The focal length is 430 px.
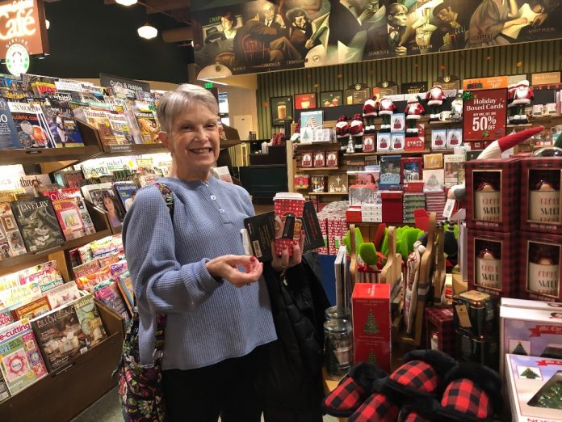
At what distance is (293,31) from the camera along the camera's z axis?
590 cm

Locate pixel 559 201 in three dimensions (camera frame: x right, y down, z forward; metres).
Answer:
(0.77, -0.03, 1.18)

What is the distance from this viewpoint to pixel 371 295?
4.37 feet

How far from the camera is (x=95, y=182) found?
321 cm

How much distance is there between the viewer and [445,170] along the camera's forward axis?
14.2 feet

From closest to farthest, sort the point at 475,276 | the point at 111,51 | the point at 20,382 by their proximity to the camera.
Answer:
the point at 475,276 < the point at 20,382 < the point at 111,51

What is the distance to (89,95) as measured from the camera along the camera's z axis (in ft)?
10.4

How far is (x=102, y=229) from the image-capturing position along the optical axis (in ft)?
9.66

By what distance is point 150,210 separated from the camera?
4.16ft

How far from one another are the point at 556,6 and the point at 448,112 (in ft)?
5.76

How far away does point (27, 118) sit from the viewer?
2561 mm

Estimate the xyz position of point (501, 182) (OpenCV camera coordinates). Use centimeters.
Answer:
(65, -8, 126)

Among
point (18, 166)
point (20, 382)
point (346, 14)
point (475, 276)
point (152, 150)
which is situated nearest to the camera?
point (475, 276)

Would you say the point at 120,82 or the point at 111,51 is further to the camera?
the point at 111,51

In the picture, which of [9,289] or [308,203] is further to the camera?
[9,289]

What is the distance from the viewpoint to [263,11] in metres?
6.02

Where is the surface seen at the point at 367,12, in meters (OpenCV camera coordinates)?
(1.13, -2.58, 5.55)

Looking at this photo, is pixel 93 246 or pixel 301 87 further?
pixel 301 87

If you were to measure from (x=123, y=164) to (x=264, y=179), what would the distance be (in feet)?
14.9

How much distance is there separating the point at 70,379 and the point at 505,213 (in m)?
2.53

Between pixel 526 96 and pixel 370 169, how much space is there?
1.87m

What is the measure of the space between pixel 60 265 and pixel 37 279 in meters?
0.20

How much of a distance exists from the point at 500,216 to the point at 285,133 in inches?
372
